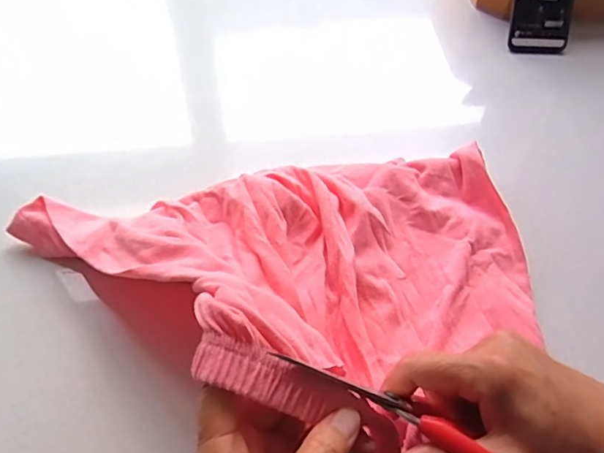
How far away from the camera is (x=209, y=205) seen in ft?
1.23

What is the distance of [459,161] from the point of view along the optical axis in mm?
433

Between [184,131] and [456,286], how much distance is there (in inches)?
41.16

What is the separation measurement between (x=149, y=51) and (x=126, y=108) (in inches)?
6.73

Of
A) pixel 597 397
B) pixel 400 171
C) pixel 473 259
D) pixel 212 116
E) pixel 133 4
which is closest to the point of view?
pixel 597 397

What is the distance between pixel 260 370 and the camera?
236 mm

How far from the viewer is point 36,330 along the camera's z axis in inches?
13.81

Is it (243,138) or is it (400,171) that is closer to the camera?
(400,171)

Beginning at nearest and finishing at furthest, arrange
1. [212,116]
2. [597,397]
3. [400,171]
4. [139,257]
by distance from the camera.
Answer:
[597,397] < [139,257] < [400,171] < [212,116]

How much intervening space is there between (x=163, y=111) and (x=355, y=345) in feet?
3.51

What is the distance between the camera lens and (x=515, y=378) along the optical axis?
231 millimetres

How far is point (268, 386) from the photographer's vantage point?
0.770ft

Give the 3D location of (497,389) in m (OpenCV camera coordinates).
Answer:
(0.096, 0.080, 0.232)

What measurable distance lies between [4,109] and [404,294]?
1.21m

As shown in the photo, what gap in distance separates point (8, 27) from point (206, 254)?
1.09m

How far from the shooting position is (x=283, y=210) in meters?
0.36

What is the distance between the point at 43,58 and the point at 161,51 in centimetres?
26.8

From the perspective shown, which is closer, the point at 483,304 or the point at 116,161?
the point at 483,304

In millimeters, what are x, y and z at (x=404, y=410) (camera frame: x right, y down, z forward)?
(52, 94, 244)

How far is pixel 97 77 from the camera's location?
1.22 metres

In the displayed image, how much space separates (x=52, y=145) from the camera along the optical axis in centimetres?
131.0

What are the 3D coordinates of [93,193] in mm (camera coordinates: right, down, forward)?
(-555, -85, 1380)

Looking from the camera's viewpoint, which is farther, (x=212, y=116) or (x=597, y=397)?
(x=212, y=116)
